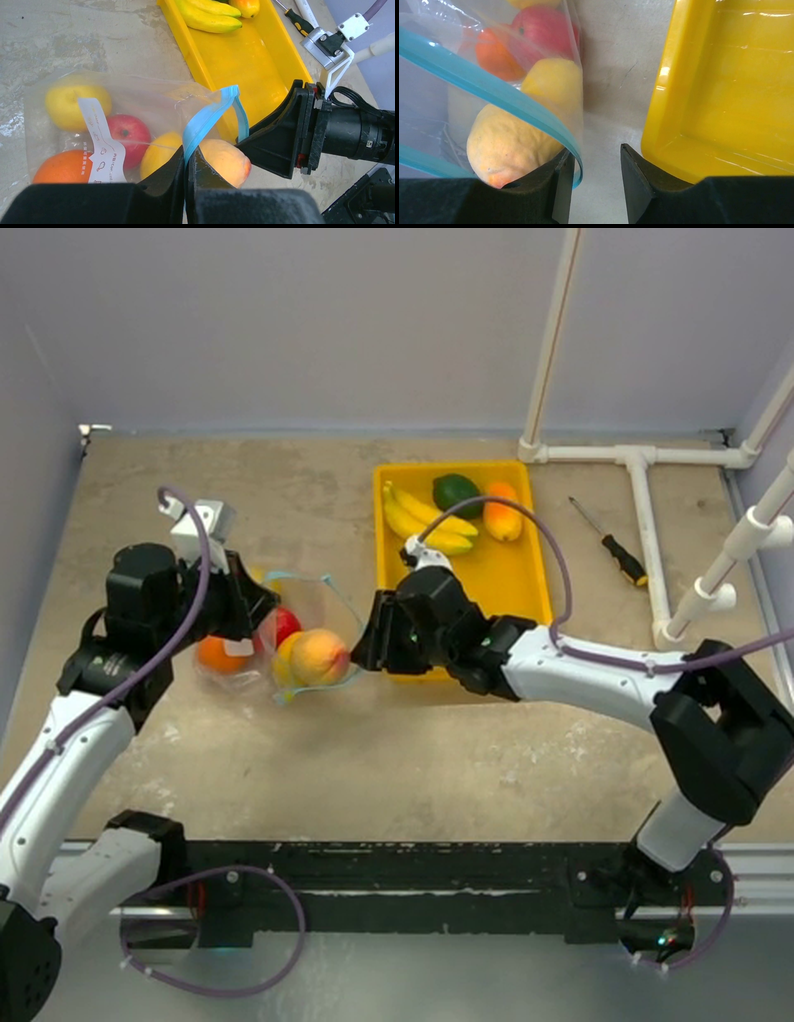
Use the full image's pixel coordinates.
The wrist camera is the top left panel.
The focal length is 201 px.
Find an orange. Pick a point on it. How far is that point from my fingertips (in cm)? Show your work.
Where the fingertips would meet: pixel (189, 146), depth ≈ 14.8 cm
Orange: pixel (62, 168), depth ≈ 21.8 cm
Forward = object depth - fingertip depth = 21.8 - 14.8 = 7.0 cm
Right of the fingertips ≈ -14.3 cm
Down from the fingertips ≈ 3.6 cm
Total distance = sqrt(forward^2 + right^2 + down^2) = sqrt(7.0^2 + (-14.3)^2 + 3.6^2) = 16.3 cm
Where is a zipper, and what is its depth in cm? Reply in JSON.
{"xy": [209, 116], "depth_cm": 13.1}
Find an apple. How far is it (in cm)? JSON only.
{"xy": [125, 140], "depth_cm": 25.8}
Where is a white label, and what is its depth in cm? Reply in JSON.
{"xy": [100, 140], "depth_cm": 23.9}
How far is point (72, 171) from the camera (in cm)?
21.7
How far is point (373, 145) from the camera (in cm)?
19.6
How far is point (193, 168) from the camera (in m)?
0.095
